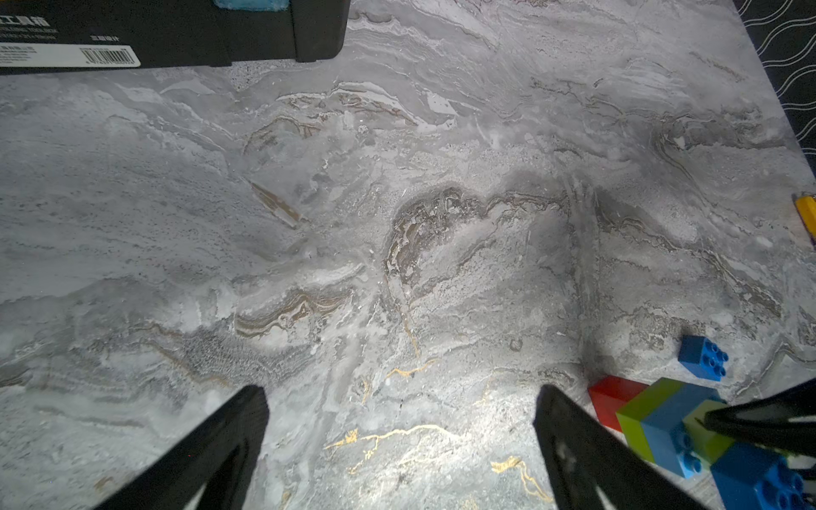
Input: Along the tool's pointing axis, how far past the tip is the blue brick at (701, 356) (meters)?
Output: 0.155 meters
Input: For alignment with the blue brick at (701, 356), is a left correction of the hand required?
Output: no
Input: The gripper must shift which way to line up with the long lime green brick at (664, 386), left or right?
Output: right
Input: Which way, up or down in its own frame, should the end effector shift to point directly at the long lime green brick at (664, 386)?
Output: down
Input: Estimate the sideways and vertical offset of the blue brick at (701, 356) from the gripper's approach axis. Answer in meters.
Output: 0.317 meters to the right, 0.151 meters down
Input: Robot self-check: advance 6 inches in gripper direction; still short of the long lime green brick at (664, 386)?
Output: no
